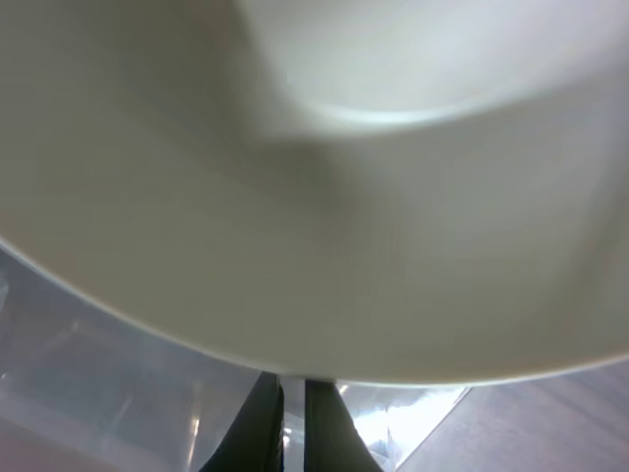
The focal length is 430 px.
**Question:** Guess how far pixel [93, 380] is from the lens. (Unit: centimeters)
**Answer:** Maybe 17 centimeters.

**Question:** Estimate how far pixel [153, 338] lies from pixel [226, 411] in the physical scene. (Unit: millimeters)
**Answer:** About 43 millimeters, straight-line.

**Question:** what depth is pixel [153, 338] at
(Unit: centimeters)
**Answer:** Estimated at 16 centimeters.

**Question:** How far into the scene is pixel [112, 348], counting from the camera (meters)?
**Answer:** Depth: 0.16 meters.

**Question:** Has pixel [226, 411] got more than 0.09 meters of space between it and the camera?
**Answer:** Yes.

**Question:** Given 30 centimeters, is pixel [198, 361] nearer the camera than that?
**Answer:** Yes.

